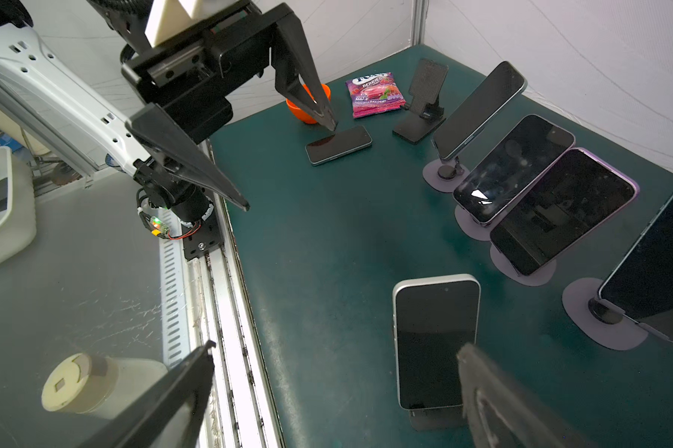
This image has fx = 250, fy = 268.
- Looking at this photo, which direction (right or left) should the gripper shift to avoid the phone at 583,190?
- Left.
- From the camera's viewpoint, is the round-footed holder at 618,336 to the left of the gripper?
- No.
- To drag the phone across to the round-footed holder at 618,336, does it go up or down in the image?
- Down.
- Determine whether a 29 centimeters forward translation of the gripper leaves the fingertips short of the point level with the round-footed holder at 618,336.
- No.
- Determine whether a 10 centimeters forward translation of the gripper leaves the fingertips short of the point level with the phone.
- Yes.
